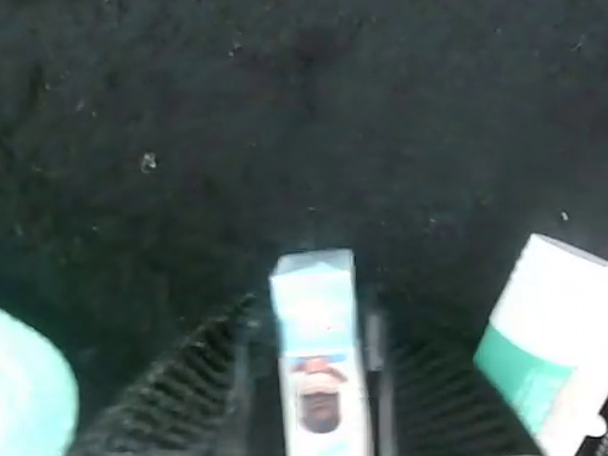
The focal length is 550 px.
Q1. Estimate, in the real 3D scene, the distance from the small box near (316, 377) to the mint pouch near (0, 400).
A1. 7.5 centimetres

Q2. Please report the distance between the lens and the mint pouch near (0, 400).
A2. 13.2 centimetres

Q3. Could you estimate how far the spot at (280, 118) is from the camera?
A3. 12.0 centimetres

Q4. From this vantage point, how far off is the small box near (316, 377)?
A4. 11.7 centimetres

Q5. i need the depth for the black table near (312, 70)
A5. 11.7 centimetres

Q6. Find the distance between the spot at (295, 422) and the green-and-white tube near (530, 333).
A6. 5.4 centimetres

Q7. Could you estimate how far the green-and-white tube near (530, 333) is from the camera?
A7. 11.3 centimetres

